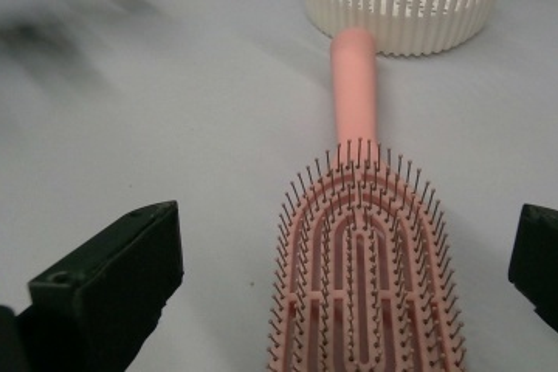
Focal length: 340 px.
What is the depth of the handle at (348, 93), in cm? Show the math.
Actual span ≈ 2.2 cm
Opposite edges: (333, 94), (373, 93)
Span in the image = √((373 - 333)² + (94 - 93)²) = 40 px
Depth = focal length × actual span / span in the image = 340 × 2.2 / 40 = 18.7 cm
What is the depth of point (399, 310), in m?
0.128
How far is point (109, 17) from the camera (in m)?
0.324
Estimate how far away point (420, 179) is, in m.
0.176
